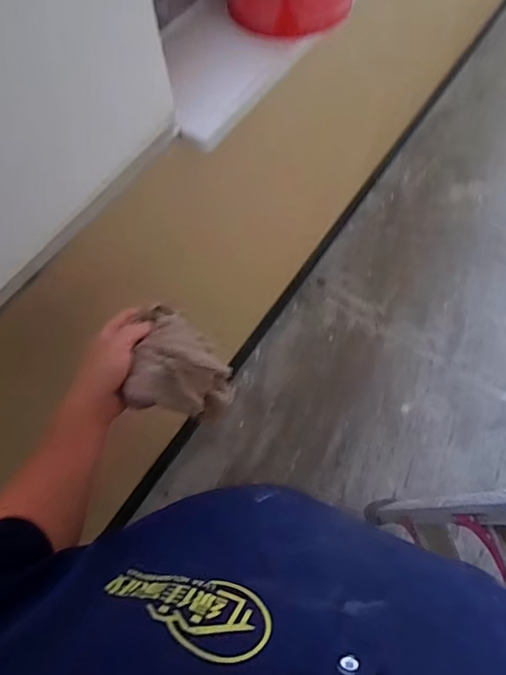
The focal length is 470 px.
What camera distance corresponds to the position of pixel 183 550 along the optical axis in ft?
1.02

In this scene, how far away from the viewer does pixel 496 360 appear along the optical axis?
1461 millimetres

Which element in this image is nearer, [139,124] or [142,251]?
[139,124]

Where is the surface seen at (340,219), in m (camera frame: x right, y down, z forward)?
(0.304, -0.412, 1.634)

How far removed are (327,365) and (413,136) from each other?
101.5 centimetres

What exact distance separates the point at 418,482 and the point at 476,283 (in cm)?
69.4

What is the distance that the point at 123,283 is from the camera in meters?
0.88

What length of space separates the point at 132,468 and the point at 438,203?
4.557ft

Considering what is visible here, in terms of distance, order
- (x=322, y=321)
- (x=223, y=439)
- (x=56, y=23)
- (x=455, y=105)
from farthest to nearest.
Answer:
(x=455, y=105)
(x=322, y=321)
(x=223, y=439)
(x=56, y=23)

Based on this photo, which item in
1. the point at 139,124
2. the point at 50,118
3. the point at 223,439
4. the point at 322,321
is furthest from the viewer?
the point at 322,321

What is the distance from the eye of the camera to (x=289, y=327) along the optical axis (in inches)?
60.46

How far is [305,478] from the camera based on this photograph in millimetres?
1331

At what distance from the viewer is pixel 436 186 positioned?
5.749 ft

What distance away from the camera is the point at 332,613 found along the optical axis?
0.882ft

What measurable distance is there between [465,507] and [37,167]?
30.25 inches

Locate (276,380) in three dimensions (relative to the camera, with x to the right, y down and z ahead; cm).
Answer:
(7.3, 13.3, 146.1)

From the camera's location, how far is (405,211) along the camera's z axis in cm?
172.1

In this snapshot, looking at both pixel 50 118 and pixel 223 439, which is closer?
pixel 50 118

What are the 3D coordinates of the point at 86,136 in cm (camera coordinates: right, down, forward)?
(-21.4, -25.9, 60.5)

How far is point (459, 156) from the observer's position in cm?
180.9

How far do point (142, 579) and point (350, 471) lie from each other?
3.758ft

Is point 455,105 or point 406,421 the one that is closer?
point 406,421

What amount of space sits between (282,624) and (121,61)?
62.1 cm
